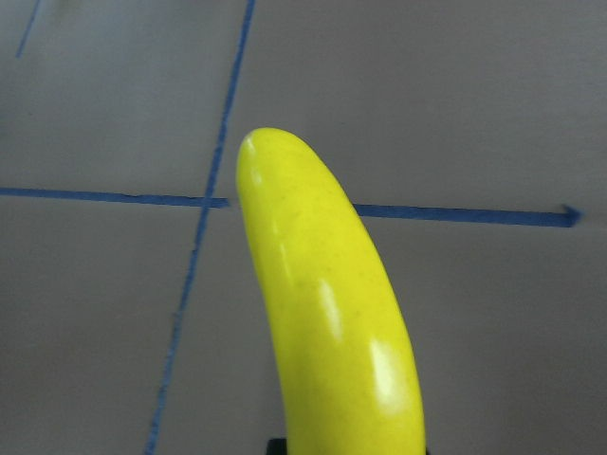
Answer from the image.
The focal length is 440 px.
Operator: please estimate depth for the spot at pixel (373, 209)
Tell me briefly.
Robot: Its depth is about 35.6 centimetres.
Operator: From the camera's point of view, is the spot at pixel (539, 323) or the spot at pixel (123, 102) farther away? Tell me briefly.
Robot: Probably the spot at pixel (123, 102).
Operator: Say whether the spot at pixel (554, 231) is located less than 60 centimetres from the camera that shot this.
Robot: Yep.
